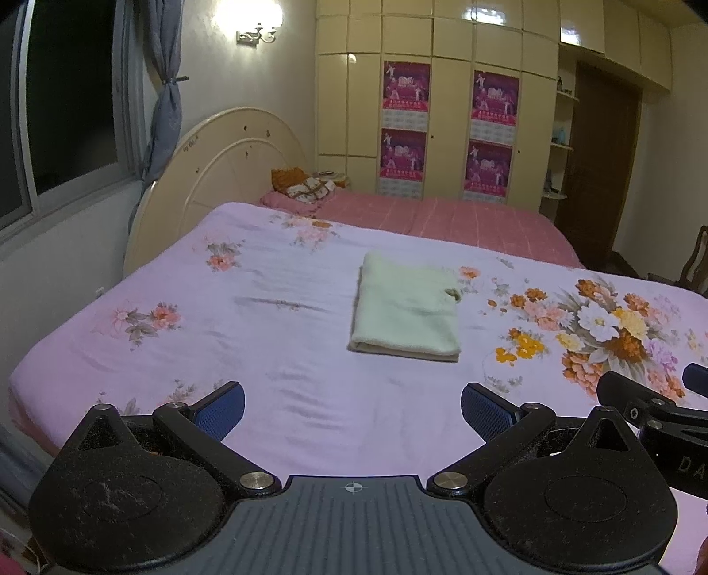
- If I drew a straight line from the pink floral bedspread at [265, 345] to the spot at [199, 140], how long would it be?
- 1.3m
- Say the depth of the pink floral bedspread at [265, 345].
- 0.5m
- Estimate depth: the spot at [425, 82].
- 2.2m
- Please tell me the depth of the pale green garment at [407, 309] as seen from the camera.
- 0.6m
- What's the z-distance of the spot at [199, 140] from the camera?
- 1.3m
- The spot at [585, 237] is how far from the camera?
- 3.0m
- Determine whether the spot at [567, 171] or the spot at [283, 430] is closer to the camera.
- the spot at [283, 430]
